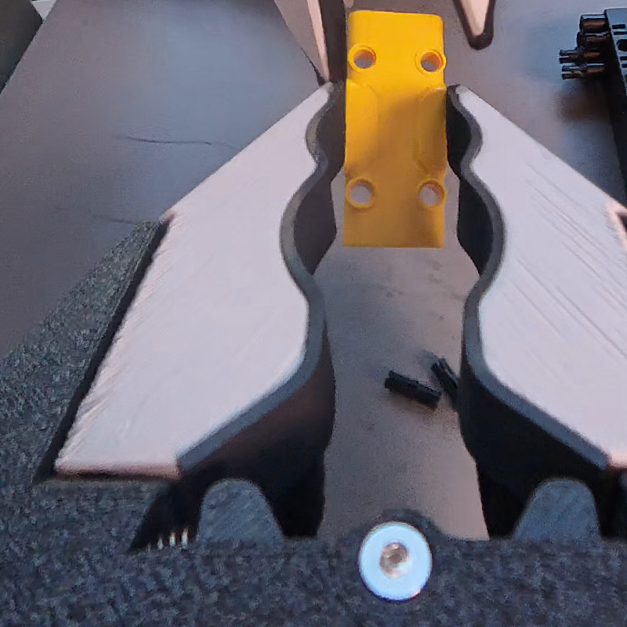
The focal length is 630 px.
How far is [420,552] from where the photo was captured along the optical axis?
5.9 centimetres

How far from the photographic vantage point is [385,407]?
0.627 ft

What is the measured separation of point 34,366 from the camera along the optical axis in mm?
81

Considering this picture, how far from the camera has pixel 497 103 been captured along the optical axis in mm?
221

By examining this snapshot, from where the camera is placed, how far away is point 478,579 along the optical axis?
0.056 meters

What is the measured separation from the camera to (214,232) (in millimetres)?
95

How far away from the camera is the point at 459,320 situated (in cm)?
19.5
